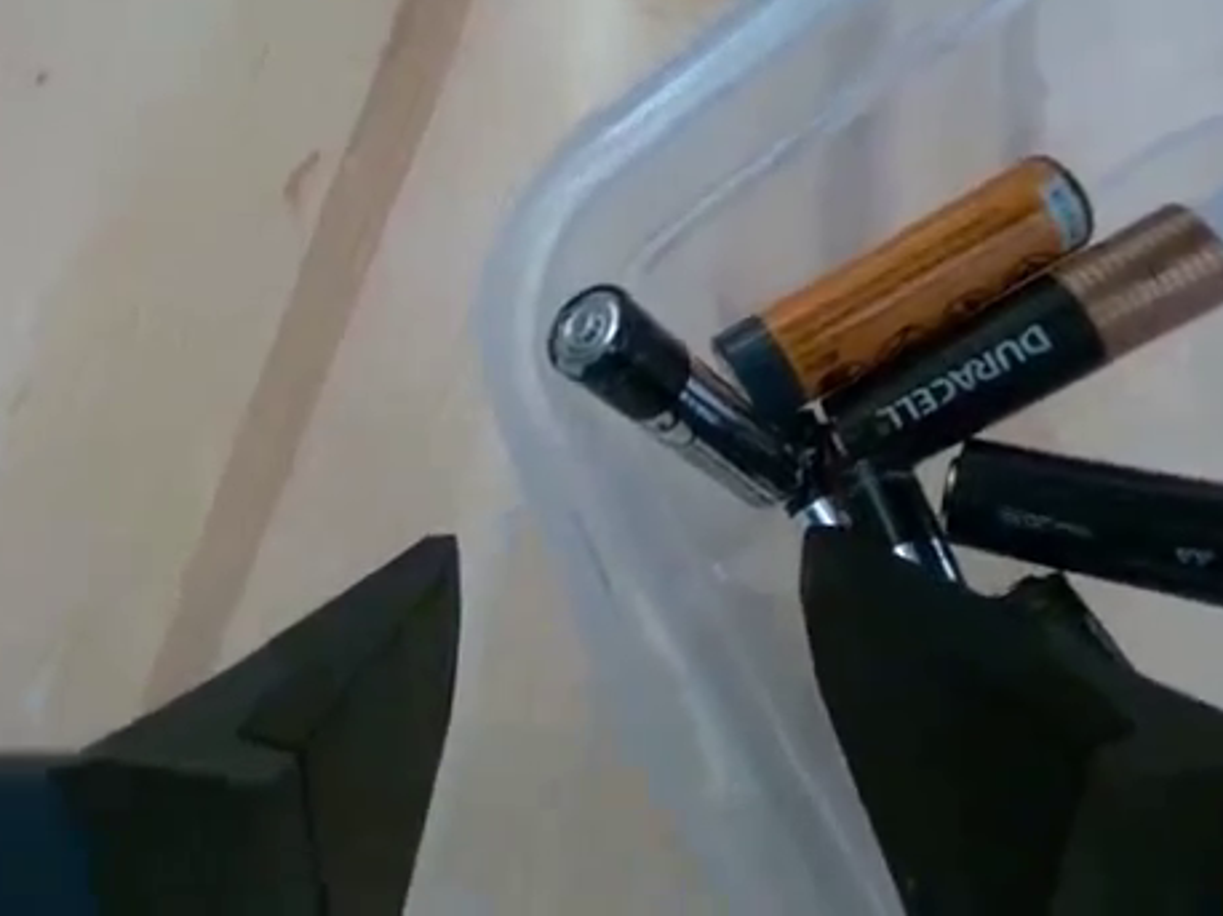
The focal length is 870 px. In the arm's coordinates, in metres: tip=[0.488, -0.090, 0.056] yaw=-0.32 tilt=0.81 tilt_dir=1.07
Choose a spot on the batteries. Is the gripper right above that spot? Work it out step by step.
Batteries: at (959, 289)
Going straight down, the gripper lands at: (545, 670)
Gap right in the picture ≈ 0.044 m
Gap up in the picture ≈ 0.040 m
Picture right, in the arm's axes = (cos(yaw), sin(yaw)) = (cos(-0.32), sin(-0.32)) = (0.949, -0.315)
Picture up, in the arm's axes = (-sin(yaw), cos(yaw)) = (0.315, 0.949)
Move = gap right * picture right + gap up * picture up = 0.044 * (0.949, -0.315) + 0.040 * (0.315, 0.949) = (0.054, 0.024) m
Goal = tip + move = (0.488, -0.090) + (0.054, 0.024) = (0.542, -0.066) m
Distance to move = sqrt(0.054^2 + 0.024^2) = 0.059 m
Lined up (within 0.02 m)? 0.059 >= 0.02, so no
